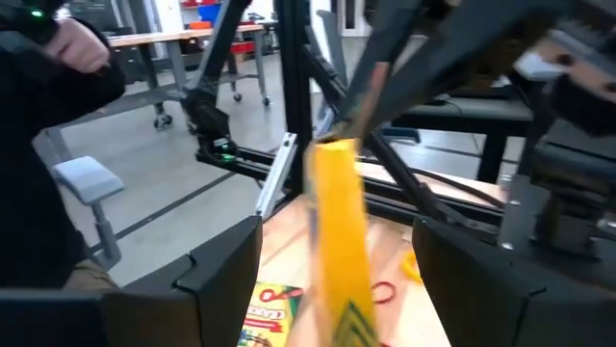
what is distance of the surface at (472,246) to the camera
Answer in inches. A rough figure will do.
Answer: 3in
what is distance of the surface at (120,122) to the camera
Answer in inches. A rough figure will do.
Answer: 151in
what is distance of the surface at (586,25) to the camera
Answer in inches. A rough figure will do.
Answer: 5in
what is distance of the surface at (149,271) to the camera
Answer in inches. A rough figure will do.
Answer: 61in
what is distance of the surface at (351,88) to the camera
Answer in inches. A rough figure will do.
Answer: 5in
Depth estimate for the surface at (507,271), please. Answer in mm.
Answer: 65mm
